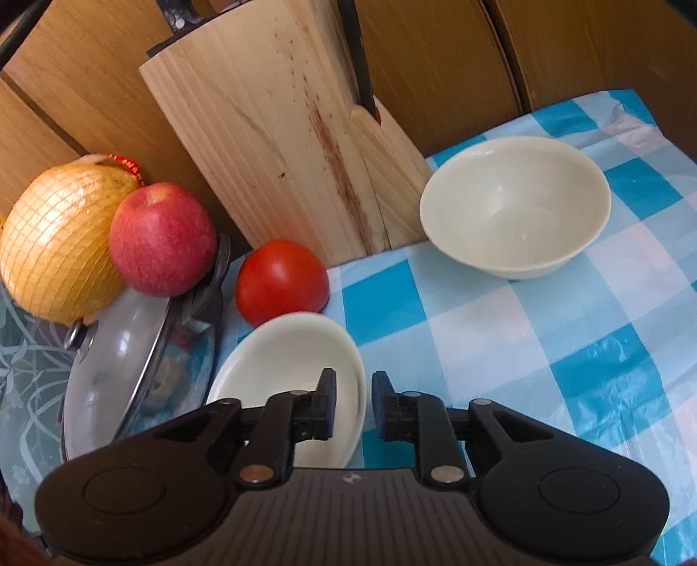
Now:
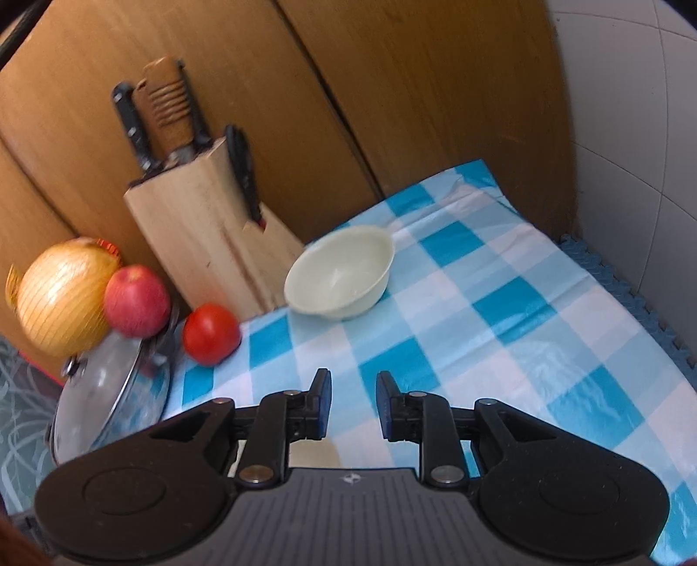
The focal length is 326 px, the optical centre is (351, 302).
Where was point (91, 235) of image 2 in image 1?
[101, 150]
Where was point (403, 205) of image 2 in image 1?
[558, 123]
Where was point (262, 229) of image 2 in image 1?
[377, 121]
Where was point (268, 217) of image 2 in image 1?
[382, 110]
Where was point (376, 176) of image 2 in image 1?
[523, 80]
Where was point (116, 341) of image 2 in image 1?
[136, 298]
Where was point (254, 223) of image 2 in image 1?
[365, 110]
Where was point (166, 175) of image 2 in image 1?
[215, 23]
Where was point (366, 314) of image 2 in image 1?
[549, 275]
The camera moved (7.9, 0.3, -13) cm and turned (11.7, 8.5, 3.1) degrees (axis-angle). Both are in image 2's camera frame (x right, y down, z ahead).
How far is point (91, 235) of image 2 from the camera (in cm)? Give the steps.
In image 1: (101, 150)
Lens distortion: too large to triangulate
Depth by eye ≈ 33.2 cm
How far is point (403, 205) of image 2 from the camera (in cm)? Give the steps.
In image 1: (558, 123)
Lens distortion: too large to triangulate
Depth by eye ≈ 40.8 cm
